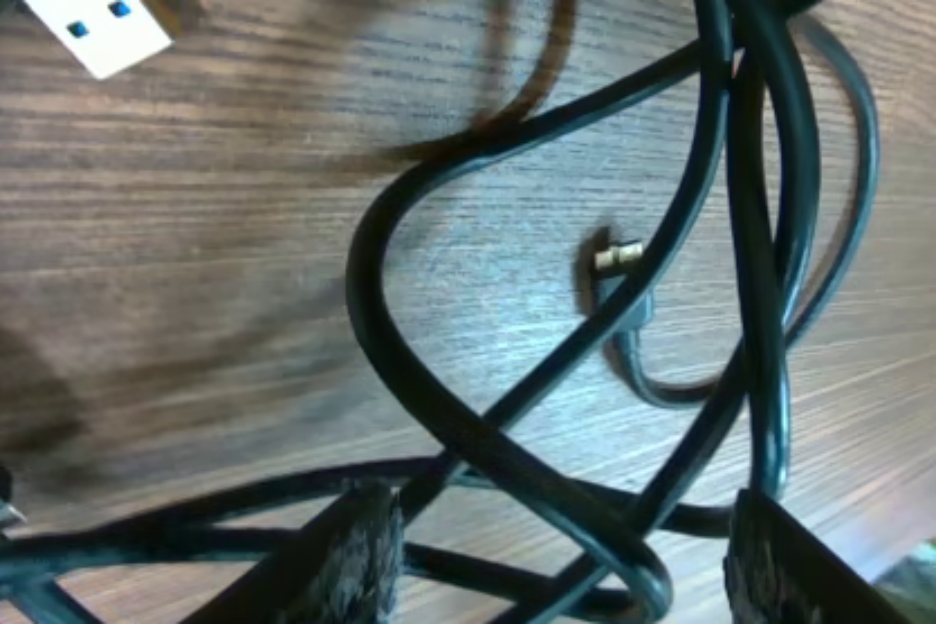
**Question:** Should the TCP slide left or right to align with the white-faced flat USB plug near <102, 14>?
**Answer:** left

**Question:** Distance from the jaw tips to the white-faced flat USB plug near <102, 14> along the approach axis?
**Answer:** I'd say 3 cm.

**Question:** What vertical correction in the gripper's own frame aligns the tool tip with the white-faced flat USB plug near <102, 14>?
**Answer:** Go 6 cm up.

